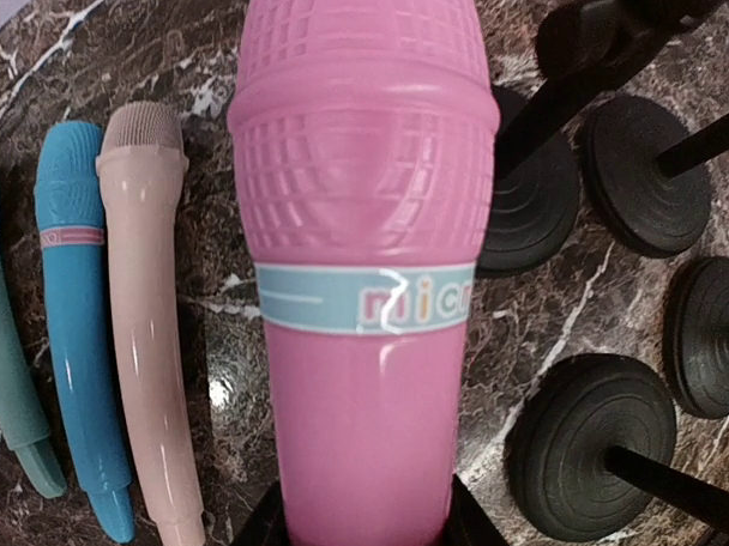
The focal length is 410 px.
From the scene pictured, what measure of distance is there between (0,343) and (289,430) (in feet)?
0.742

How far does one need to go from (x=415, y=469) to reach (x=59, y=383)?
191mm

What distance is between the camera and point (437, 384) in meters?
0.067

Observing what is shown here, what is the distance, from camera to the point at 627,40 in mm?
88

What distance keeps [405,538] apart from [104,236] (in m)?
0.201

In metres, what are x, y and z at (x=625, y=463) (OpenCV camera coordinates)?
(0.134, 0.097, 0.166)

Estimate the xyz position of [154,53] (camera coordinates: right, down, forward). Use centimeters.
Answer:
(-13.8, -14.6, 22.1)

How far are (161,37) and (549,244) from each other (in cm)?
27.4

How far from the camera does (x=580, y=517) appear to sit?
0.178 meters

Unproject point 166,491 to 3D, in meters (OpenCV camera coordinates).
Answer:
(-0.096, 0.107, 0.165)

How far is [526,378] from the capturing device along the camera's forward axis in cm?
20.6

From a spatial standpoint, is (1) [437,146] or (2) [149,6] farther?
(2) [149,6]

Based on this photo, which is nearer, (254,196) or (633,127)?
(254,196)

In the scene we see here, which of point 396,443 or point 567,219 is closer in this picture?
point 396,443

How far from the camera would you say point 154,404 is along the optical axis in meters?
0.170

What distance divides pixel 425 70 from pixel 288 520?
3.43 inches

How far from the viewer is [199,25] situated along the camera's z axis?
0.736 feet

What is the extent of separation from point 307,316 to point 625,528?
275 mm

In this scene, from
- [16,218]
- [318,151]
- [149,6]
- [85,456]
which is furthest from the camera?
[149,6]

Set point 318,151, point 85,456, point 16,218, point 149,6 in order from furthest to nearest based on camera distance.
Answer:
point 149,6 > point 16,218 > point 85,456 > point 318,151

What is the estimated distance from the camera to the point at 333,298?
63 millimetres

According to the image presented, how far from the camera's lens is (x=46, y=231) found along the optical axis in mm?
167

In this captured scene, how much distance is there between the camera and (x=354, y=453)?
0.212 feet
